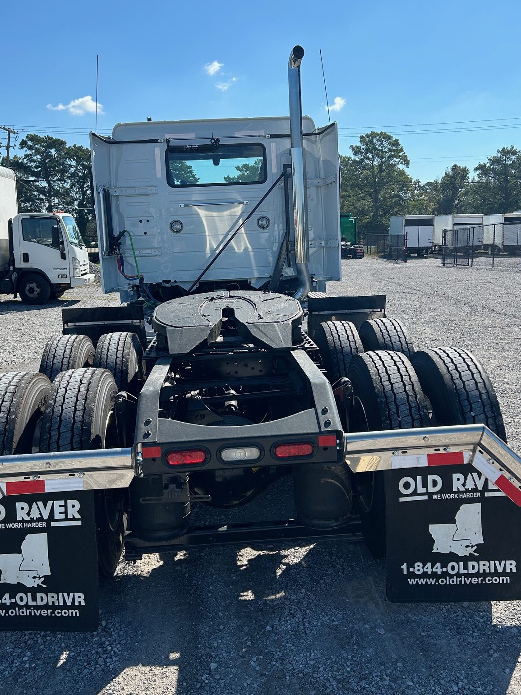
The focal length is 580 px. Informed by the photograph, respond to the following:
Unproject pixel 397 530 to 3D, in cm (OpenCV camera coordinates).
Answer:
(64, 85, 272)

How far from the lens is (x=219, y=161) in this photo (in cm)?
596

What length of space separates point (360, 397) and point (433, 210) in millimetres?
80112

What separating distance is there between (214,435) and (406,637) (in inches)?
53.8

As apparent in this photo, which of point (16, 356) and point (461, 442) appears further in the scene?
point (16, 356)

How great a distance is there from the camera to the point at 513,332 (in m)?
10.6

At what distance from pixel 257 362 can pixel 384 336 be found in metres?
1.39

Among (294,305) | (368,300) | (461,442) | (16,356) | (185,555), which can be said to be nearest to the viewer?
(461,442)

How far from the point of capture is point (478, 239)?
43.5 metres

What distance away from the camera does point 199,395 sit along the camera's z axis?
3.64 m

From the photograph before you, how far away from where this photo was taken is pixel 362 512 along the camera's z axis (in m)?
3.33

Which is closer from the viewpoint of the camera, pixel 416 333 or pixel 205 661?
pixel 205 661

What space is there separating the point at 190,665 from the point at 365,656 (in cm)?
81

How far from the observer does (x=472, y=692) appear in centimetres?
245

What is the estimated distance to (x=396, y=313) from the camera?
44.3 ft

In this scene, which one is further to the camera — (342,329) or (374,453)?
(342,329)

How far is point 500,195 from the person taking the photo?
7910 centimetres

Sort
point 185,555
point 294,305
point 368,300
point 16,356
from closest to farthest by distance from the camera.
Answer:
point 185,555, point 294,305, point 368,300, point 16,356

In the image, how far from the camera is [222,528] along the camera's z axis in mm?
2989

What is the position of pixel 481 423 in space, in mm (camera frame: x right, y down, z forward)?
(1159, 397, 3046)

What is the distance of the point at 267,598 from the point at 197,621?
405 millimetres

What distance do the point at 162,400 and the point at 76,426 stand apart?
51 centimetres

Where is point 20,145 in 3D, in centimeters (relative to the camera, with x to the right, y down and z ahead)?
(-2370, -1990, 5588)
